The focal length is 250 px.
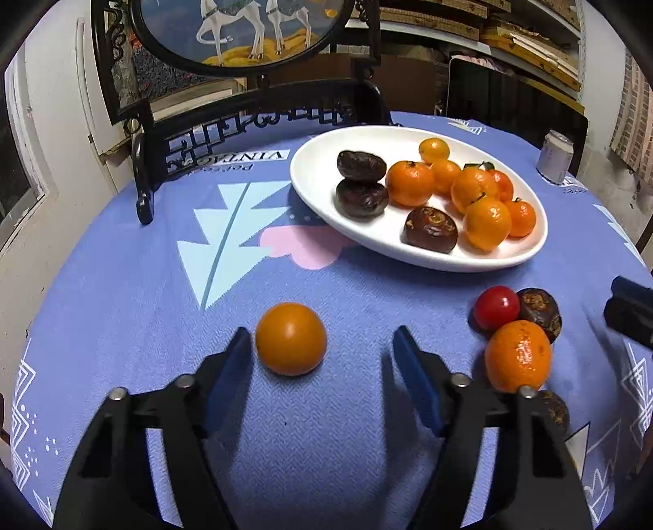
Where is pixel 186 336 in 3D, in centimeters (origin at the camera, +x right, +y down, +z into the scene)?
(-8.8, 4.5, 13.9)

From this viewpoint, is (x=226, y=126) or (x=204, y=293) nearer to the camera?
(x=204, y=293)

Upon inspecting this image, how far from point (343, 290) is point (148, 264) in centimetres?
17.0

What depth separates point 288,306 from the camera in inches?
4.71

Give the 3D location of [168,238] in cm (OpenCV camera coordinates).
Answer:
(-14.8, -2.7, 20.6)

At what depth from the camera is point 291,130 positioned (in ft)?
1.132

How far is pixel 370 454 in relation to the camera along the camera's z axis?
94 millimetres

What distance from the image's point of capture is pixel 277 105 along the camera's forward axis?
0.295 metres

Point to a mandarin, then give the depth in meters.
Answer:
[518,361], 0.089 meters

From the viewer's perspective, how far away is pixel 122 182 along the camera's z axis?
3.120 ft

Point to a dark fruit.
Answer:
(541, 312)

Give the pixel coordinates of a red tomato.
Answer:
(496, 306)

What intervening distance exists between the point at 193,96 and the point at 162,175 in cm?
91.9

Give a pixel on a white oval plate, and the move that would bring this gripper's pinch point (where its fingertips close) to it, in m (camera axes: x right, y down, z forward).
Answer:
(314,163), offset (-0.009, -0.137, 0.106)

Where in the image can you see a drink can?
[554, 156]

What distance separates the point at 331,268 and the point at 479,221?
0.368ft

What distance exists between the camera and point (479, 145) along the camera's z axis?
359mm

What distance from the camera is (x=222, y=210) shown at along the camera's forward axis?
0.227 meters

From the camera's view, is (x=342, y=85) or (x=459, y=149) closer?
(x=459, y=149)

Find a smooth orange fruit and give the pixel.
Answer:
(291, 338)

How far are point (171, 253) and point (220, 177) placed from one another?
0.425ft

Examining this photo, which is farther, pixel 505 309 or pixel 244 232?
pixel 244 232

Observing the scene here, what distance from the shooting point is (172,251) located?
19.3 cm
